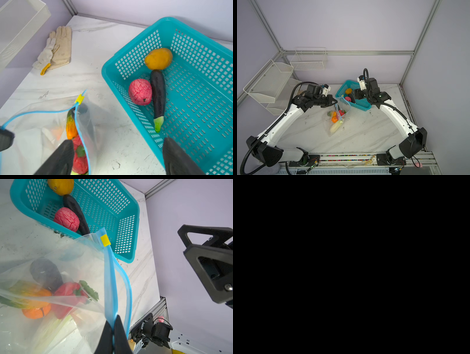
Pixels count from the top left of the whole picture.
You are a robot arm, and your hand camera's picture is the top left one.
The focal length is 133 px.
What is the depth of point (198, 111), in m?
0.350
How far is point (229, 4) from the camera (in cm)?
35.0
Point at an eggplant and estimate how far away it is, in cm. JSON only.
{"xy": [157, 91], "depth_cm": 36.8}
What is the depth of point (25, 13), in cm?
57.1
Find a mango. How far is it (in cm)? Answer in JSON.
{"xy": [158, 58], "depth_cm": 39.3}
